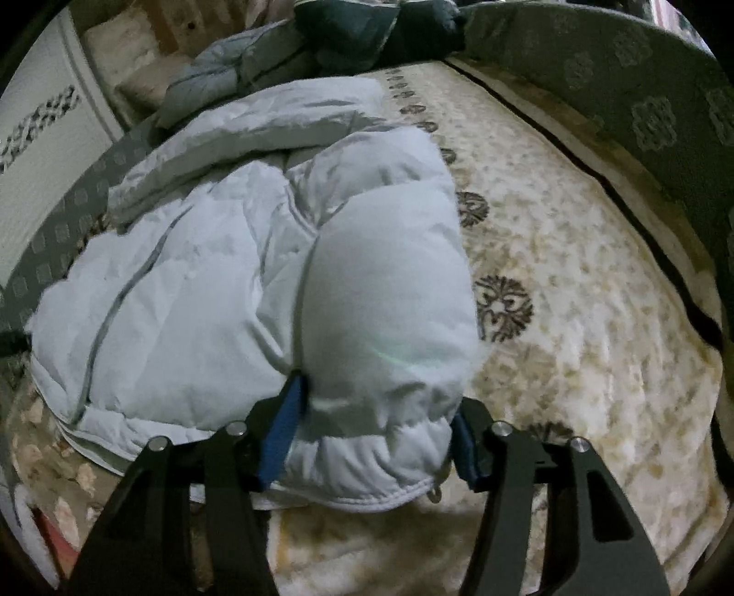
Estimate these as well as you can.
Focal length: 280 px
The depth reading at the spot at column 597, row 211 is 17.0 cm.
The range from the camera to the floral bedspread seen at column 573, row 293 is 14.3 cm.
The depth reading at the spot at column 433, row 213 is 12.2 cm.
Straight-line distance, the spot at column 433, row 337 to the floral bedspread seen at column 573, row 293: 12.4 cm.
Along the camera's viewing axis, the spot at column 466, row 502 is 9.3 cm out.
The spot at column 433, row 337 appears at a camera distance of 8.9 cm.
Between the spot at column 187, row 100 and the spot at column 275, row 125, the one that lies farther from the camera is the spot at column 187, row 100.
